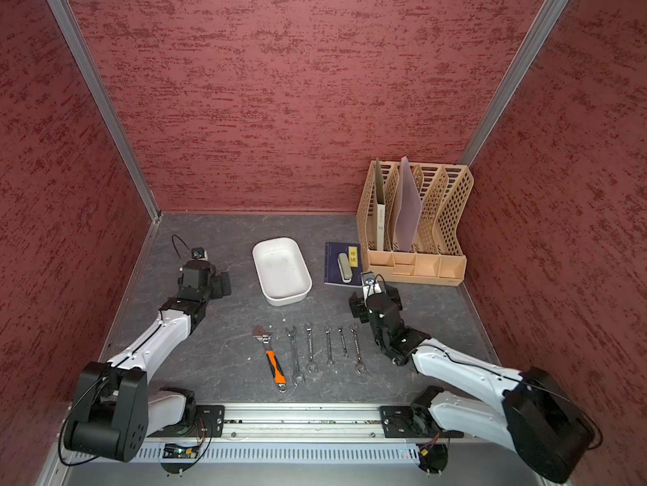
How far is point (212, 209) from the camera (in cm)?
126.0
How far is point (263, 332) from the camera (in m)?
0.902
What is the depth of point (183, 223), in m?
1.194
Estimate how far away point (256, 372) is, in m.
0.837
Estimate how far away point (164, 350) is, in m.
0.527
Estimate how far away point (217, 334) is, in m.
0.907
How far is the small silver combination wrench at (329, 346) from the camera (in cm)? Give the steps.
Edge pixels: (328, 328), (330, 364)
Actual size ≈ 10.3 cm
Apparent size = √((330 − 328)² + (364 − 328)²) = 36 px
Focal length ≈ 290 px
Depth = focal length × actual size / apparent size = 290 × 10.3 / 36 = 83.0 cm
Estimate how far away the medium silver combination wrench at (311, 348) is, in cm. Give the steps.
Edge pixels: (310, 324), (312, 372)
Actual size ≈ 13.6 cm
Apparent size = √((312 − 310)² + (372 − 324)²) = 48 px
Depth = focal length × actual size / apparent size = 290 × 13.6 / 48 = 82.2 cm
